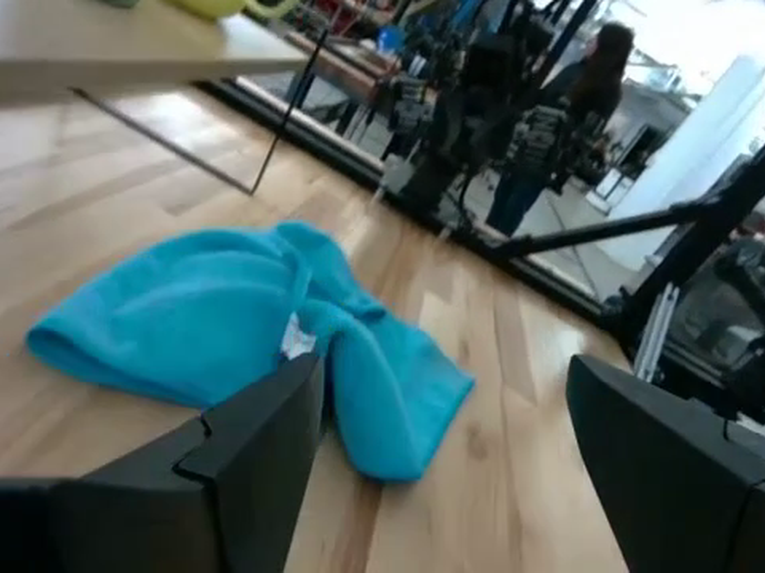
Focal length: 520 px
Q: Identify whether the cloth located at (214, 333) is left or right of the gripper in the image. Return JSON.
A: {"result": "left"}
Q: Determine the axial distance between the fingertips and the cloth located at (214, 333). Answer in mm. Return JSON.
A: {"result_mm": 162}
